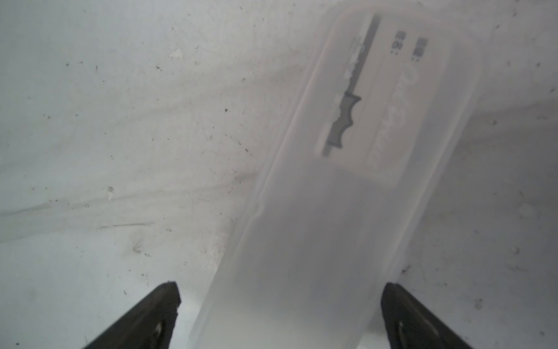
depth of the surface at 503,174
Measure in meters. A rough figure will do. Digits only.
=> 0.10
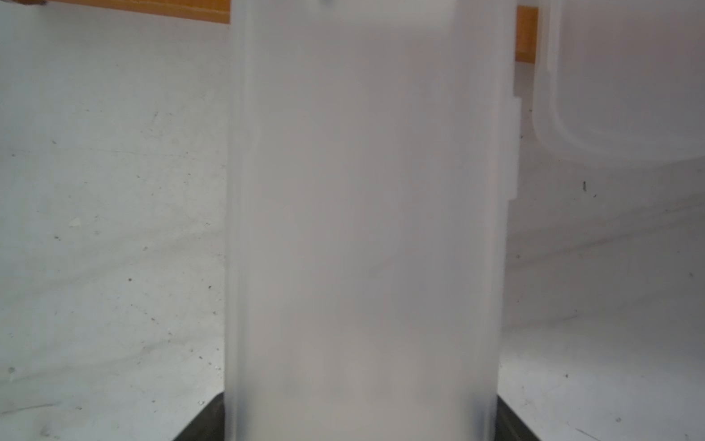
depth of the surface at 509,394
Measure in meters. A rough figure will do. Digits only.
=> 0.15
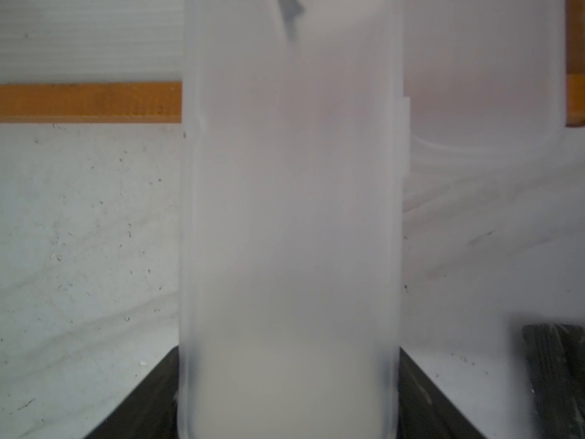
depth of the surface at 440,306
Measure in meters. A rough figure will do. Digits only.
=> 0.14
